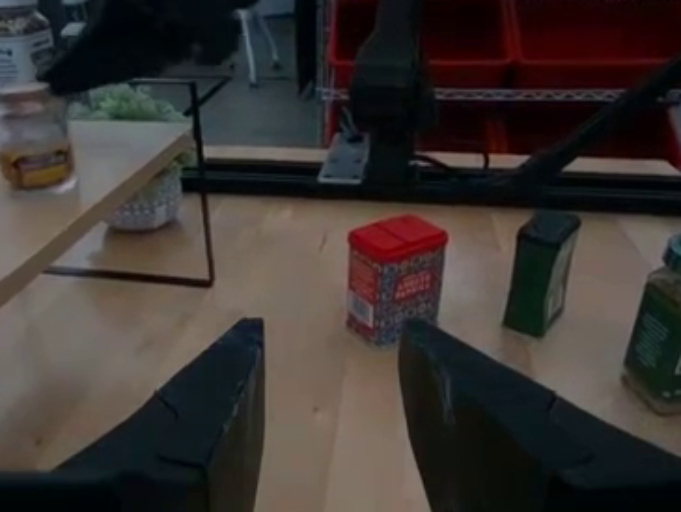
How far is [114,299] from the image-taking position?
1.670ft

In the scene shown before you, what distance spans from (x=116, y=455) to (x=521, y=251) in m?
0.420

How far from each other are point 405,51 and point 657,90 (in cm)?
24.9

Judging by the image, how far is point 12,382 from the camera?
0.411m

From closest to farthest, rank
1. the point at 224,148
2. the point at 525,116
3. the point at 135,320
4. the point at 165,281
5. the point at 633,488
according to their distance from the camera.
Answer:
the point at 633,488 → the point at 135,320 → the point at 165,281 → the point at 224,148 → the point at 525,116

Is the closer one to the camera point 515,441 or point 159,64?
point 515,441

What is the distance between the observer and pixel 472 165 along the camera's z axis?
0.807 metres

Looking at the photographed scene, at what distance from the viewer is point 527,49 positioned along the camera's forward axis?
2003 mm

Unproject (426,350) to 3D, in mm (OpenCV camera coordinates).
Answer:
(13, 14, 92)

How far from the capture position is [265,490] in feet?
1.113

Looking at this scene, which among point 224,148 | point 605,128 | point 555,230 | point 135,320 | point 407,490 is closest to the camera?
point 407,490

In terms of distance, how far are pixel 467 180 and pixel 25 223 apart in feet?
1.664

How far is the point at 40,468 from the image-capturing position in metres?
0.345

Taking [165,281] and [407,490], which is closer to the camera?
[407,490]

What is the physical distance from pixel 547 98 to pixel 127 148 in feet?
5.601

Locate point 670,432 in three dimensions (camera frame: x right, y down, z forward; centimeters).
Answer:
(20.1, 10.8, 39.1)

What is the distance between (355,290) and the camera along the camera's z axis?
45.7 centimetres

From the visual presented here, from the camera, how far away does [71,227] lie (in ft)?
0.988

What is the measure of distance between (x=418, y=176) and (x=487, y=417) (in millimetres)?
649

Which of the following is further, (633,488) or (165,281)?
(165,281)

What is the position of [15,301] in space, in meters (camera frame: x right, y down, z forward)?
(-0.284, 0.040, 0.503)

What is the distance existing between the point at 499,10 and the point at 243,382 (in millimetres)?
2153

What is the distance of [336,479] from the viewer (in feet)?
1.143
